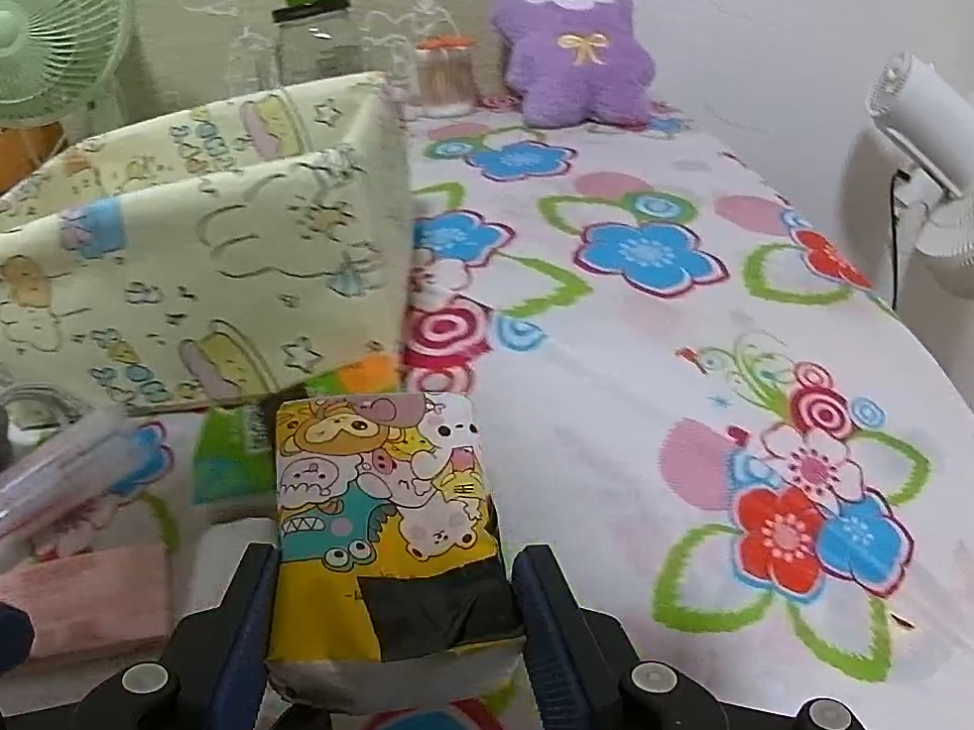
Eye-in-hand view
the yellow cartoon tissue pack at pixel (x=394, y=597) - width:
4.2 cm
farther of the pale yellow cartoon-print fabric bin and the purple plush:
the purple plush
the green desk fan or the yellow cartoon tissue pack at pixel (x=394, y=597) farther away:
the green desk fan
